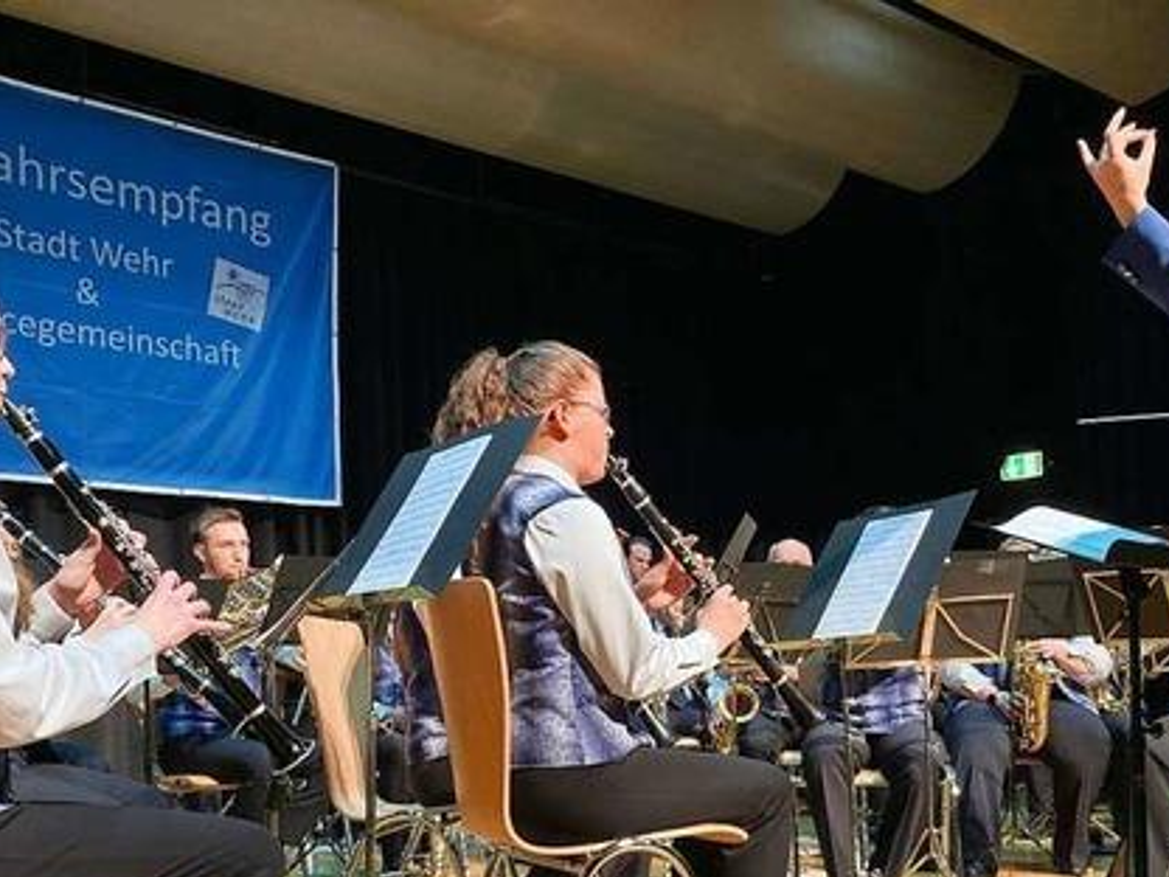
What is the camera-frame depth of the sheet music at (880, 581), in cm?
313.3
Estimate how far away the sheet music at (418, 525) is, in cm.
215.6
